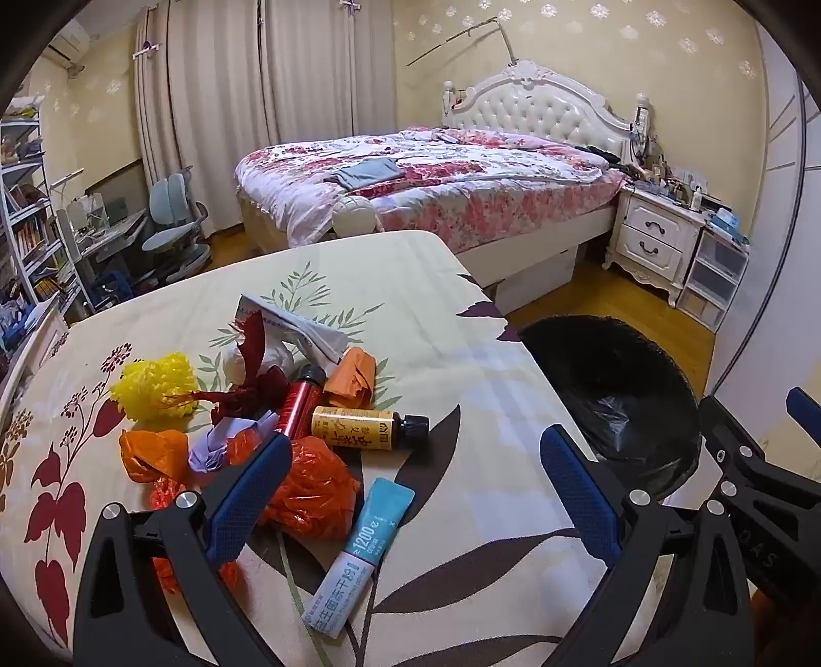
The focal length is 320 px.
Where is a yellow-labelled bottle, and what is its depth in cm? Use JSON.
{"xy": [343, 427], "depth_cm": 17.4}
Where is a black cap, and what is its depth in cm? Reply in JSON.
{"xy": [414, 429], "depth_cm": 17.6}
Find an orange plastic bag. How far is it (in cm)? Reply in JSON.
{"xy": [167, 489], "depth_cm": 12.7}
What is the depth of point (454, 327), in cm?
27.4
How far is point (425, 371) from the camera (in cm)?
23.5
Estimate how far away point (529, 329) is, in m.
0.37
